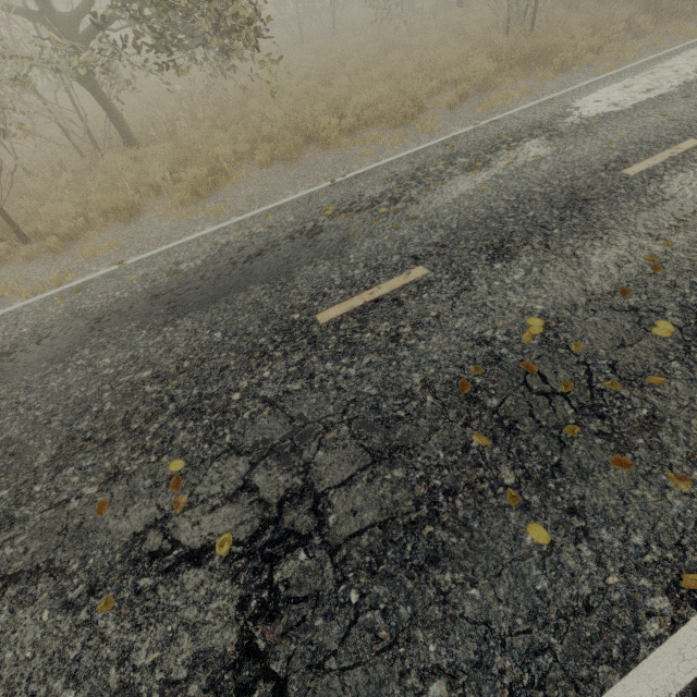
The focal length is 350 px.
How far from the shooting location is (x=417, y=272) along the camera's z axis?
433 cm

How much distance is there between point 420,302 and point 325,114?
297 inches

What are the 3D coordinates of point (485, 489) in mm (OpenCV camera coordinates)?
(1020, 1053, 2602)

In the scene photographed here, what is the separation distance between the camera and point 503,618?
6.99 feet

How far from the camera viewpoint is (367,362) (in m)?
3.54

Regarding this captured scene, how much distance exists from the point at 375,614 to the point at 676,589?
183cm

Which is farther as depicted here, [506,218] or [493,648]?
[506,218]

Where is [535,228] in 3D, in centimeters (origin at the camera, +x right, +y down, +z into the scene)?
(243, -157, 454)

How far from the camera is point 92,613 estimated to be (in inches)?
97.2

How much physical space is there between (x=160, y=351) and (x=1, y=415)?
5.95 ft

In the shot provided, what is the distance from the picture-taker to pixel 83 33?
872 centimetres

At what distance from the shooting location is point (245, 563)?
8.29 ft

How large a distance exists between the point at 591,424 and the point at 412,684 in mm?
2210

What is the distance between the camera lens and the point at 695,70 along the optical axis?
24.0ft

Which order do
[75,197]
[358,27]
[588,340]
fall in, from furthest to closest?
1. [358,27]
2. [75,197]
3. [588,340]

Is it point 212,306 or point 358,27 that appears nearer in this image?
point 212,306

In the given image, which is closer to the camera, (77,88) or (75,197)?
(75,197)

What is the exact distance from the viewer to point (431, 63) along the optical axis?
1148 cm

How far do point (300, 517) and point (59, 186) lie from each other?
1153cm

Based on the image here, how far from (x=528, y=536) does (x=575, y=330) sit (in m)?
2.02

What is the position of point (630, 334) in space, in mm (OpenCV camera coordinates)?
(2638, -128, 3266)

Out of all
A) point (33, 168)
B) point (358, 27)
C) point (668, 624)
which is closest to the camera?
point (668, 624)

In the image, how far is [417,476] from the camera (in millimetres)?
2734
